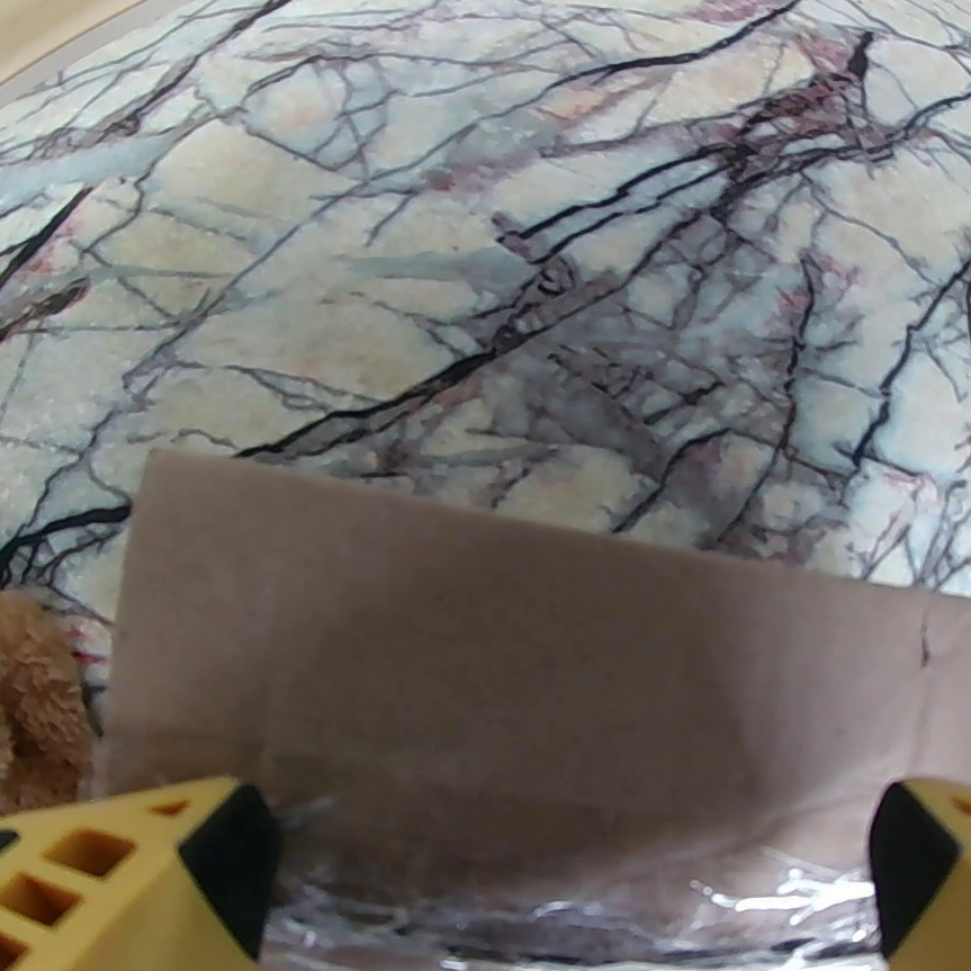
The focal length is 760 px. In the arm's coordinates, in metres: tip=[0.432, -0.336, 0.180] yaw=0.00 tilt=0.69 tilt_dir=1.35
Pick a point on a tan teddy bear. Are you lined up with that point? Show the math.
Tan teddy bear: pixel (3, 735)
Going straight down, the gripper lands at: (531, 805)
Gap right in the image ≈ -0.133 m
Gap up in the image ≈ -0.018 m (as if seen from straight overhead; perspective puts the point's pixel above the landing spot)
Image right, in the arm's axes = (cos(yaw), sin(yaw)) = (cos(0.00), sin(0.00)) = (1.000, 0.000)
Image up, in the arm's axes = (-sin(yaw), cos(yaw)) = (0.000, 1.000)
Move = gap right × image right + gap up × image up = -0.133 × (1.000, 0.000) + (-0.018) × (0.000, 1.000) = (-0.133, -0.018) m
New position = tip + move = (0.432, -0.336) + (-0.133, -0.018) = (0.299, -0.354) m
Length of the move = √((-0.133)² + (-0.018)²) = 0.134 m
Lined up (within 0.02 m)? 0.134 ≥ 0.02, so no
